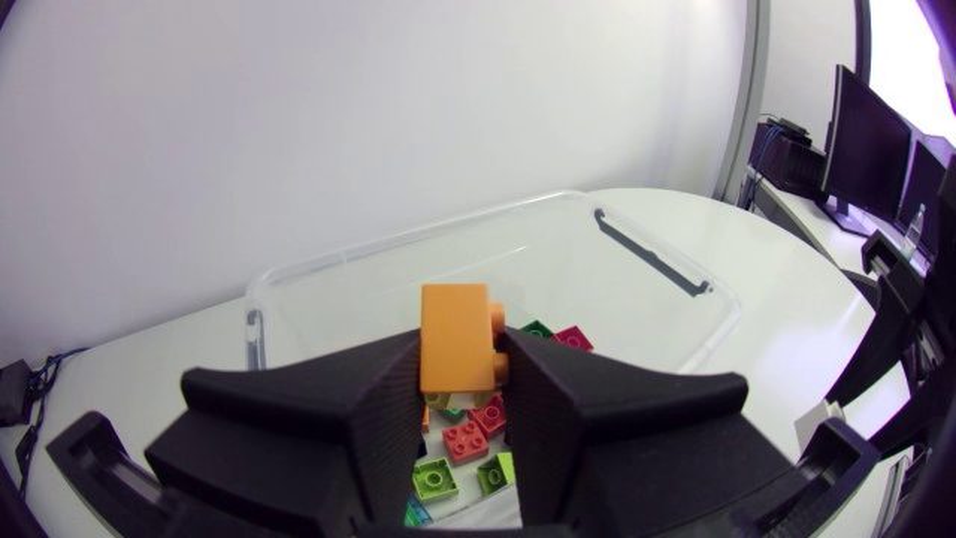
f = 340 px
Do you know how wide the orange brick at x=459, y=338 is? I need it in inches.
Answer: 0.8 inches
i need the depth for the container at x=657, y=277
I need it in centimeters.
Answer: 23.3 centimeters
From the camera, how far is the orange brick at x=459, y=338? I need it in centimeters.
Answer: 8.8 centimeters
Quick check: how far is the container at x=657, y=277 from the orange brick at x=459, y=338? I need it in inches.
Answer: 8.3 inches
